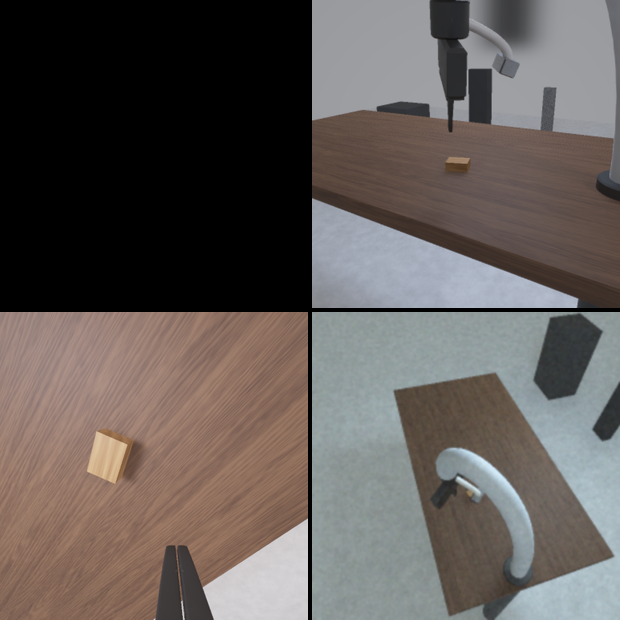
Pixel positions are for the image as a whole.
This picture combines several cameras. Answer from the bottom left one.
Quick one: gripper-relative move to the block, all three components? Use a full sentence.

Reaching the block means the fingers travel 6 centimetres left, 3 centimetres up and 10 centimetres forward.

